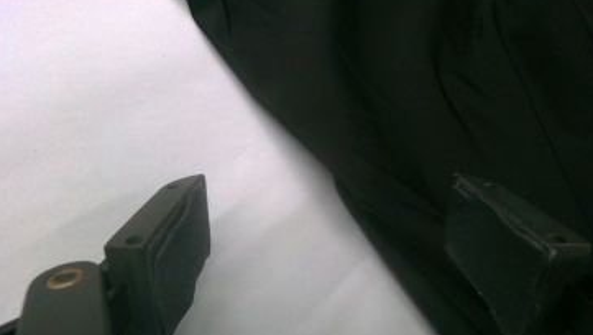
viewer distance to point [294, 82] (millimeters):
155
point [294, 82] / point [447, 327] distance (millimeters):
109
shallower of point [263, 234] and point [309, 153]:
point [263, 234]
